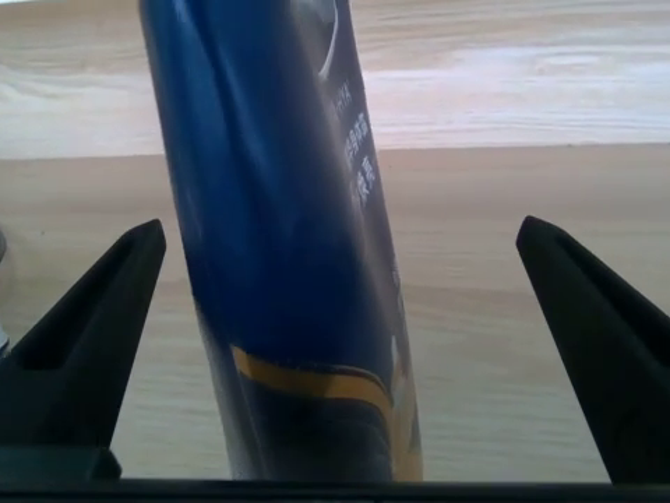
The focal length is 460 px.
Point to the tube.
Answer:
[278,252]

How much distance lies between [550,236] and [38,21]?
48.1 centimetres

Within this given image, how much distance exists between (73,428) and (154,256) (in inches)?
1.85

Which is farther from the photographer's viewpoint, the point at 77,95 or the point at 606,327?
the point at 77,95

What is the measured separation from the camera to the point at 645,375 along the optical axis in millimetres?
78

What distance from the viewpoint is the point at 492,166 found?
35.1 centimetres

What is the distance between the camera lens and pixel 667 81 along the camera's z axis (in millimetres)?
352

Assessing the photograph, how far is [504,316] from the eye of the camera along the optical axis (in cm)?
22.0

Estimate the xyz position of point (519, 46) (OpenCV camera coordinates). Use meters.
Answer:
(0.141, -0.157, 0.355)

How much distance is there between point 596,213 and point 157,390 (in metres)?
0.272

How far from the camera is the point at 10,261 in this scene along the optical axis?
295 mm

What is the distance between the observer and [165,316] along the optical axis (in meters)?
0.238

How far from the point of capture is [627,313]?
0.296ft

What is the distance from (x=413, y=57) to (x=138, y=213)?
0.248 metres

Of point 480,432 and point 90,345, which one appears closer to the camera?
point 90,345

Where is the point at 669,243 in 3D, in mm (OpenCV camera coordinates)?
(183, -4, 258)

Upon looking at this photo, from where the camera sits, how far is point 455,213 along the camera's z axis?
0.984 ft

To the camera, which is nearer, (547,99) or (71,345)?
(71,345)
